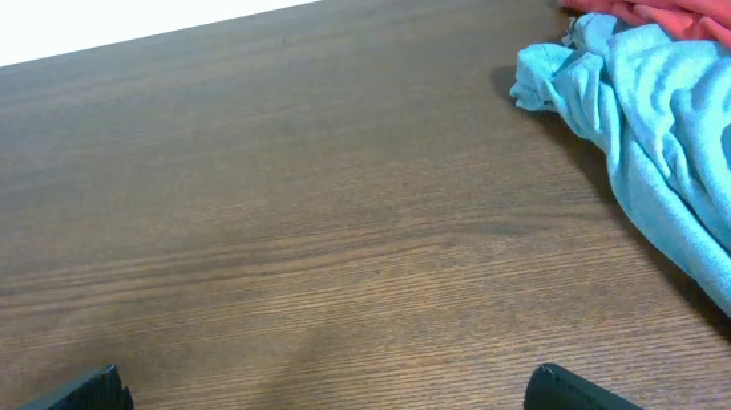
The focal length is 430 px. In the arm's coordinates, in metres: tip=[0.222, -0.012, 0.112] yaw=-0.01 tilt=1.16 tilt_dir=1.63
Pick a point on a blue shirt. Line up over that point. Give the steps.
Blue shirt: pixel (667, 138)
Where the gripper would land: below the picture
Gap right in the picture ≈ 0.189 m
Gap up in the picture ≈ 0.172 m
Picture right, in the arm's axes = (cos(yaw), sin(yaw)) = (cos(-0.01), sin(-0.01)) = (1.000, -0.010)
Picture up, in the arm's axes = (-sin(yaw), cos(yaw)) = (0.010, 1.000)
Move = gap right × picture right + gap up × picture up = 0.189 × (1.000, -0.010) + 0.172 × (0.010, 1.000) = (0.191, 0.170) m
New position = tip + move = (0.222, -0.012) + (0.191, 0.170) = (0.413, 0.158) m
Length of the move = √(0.191² + 0.170²) = 0.256 m
Lined up already (within 0.02 m)? 0.256 ≥ 0.02, so no
